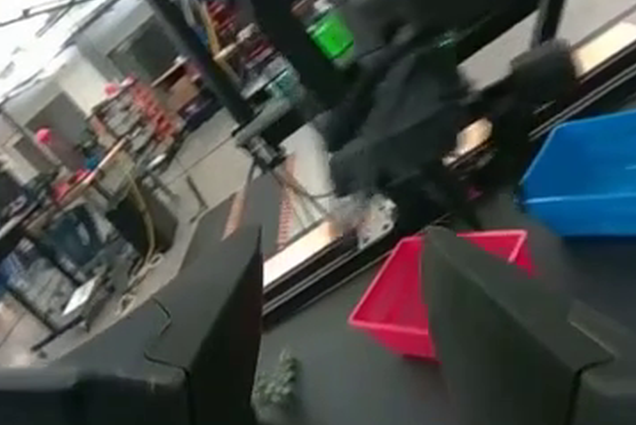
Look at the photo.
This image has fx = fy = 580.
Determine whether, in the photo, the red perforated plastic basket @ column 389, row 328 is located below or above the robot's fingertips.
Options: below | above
below

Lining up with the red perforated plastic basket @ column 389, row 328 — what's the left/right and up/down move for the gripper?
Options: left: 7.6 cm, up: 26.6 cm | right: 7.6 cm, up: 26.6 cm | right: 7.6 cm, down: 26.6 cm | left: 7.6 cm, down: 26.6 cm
right: 7.6 cm, down: 26.6 cm

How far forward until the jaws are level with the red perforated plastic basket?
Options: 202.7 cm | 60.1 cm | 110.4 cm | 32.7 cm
32.7 cm

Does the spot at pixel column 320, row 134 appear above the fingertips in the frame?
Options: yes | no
yes

